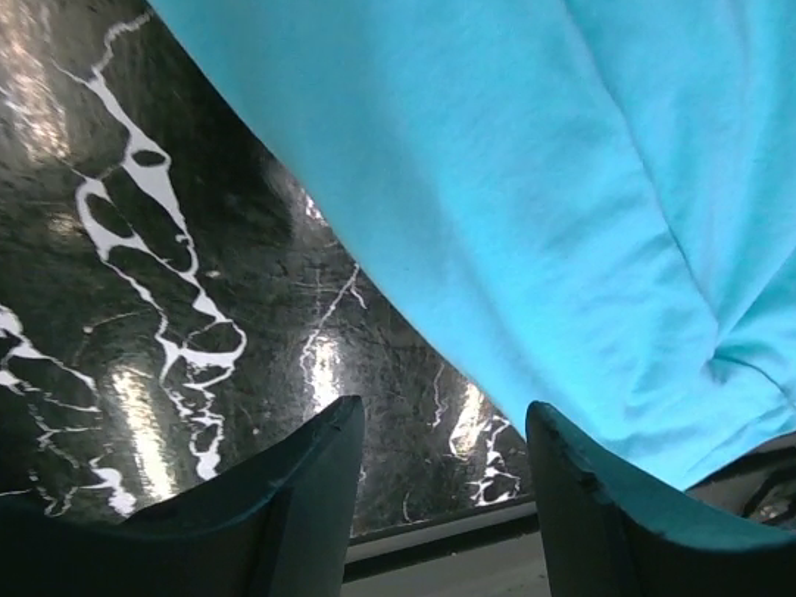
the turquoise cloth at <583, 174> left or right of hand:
right
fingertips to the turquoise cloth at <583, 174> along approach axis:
7.4 centimeters
